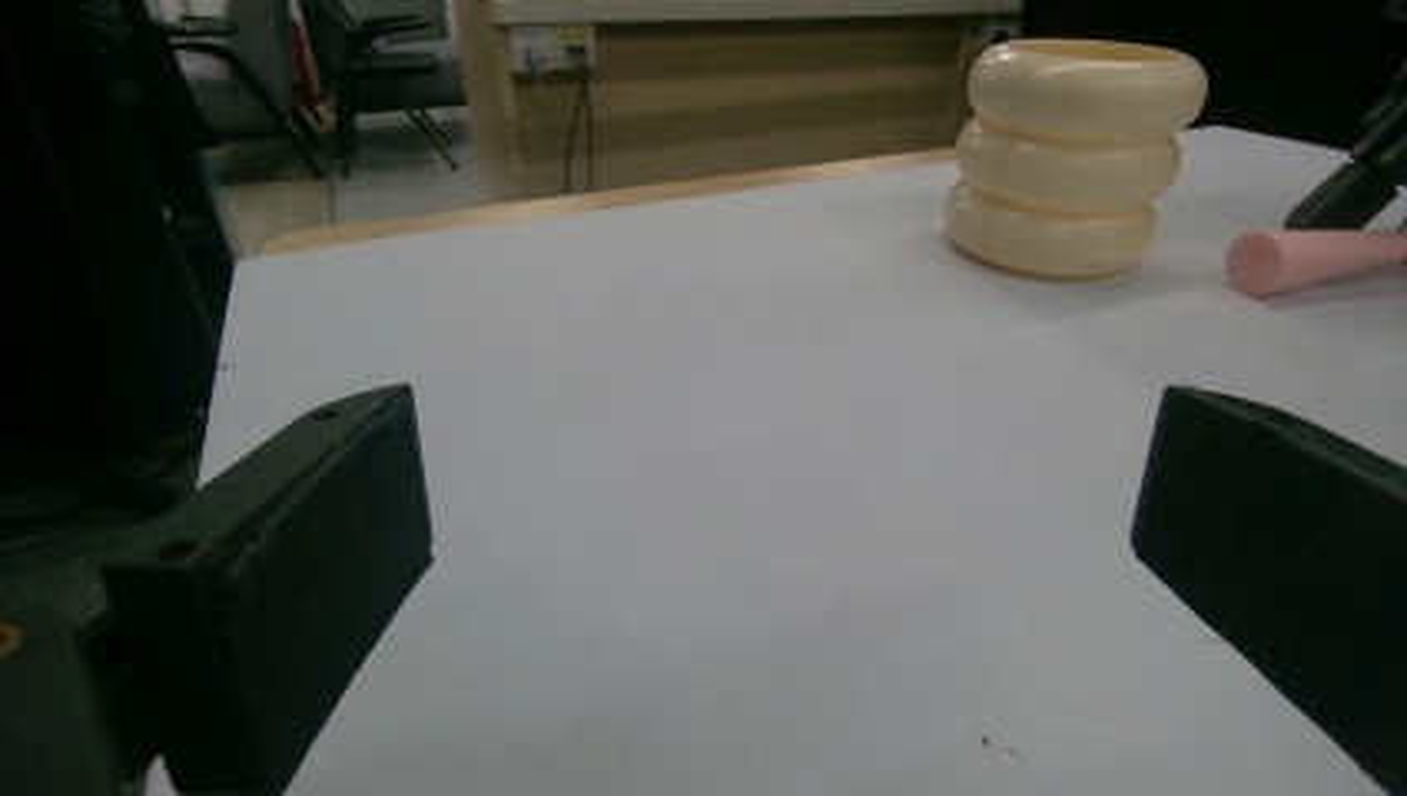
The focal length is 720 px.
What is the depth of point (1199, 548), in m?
0.09
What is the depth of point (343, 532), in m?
0.07
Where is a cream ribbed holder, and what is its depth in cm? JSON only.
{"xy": [1073, 157], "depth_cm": 32.5}
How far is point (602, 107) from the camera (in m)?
1.52
